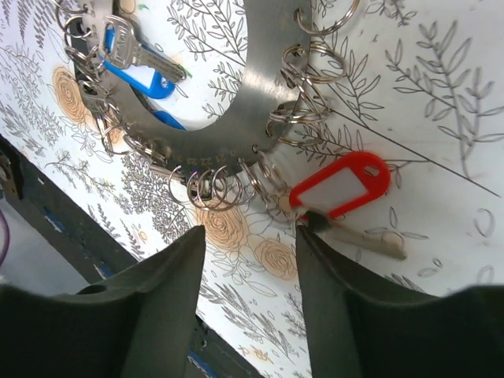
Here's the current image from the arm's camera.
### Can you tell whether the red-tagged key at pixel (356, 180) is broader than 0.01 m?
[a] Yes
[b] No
[a] Yes

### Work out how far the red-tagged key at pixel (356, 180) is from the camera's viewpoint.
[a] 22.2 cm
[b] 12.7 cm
[b] 12.7 cm

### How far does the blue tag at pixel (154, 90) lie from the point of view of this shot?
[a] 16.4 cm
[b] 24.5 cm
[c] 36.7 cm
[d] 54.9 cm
[a] 16.4 cm

